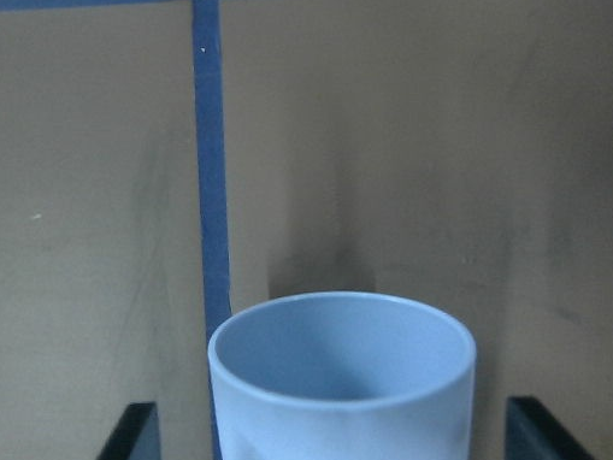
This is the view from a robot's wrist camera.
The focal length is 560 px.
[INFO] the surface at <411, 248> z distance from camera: 20.7cm
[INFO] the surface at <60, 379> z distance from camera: 21.2cm
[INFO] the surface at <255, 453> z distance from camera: 14.8cm
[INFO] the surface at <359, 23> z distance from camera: 19.6cm
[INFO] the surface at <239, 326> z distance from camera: 18.9cm
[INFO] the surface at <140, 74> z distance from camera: 19.7cm
